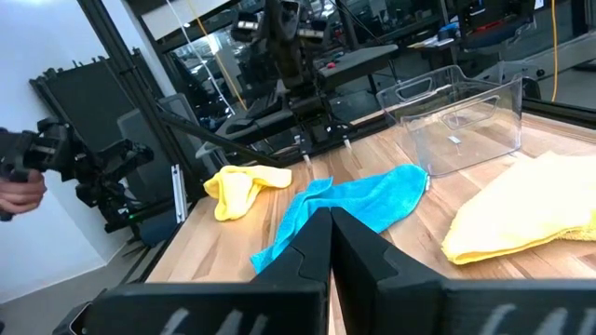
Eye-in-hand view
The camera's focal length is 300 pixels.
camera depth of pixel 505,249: 28.5 cm
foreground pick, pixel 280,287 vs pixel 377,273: Pixel 280,287
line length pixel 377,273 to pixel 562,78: 435.5 cm
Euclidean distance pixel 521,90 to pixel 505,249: 23.5 cm
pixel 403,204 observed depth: 42.2 cm
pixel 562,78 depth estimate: 325.2 cm
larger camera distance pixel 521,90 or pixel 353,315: Pixel 521,90
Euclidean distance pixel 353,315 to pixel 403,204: 36.9 cm
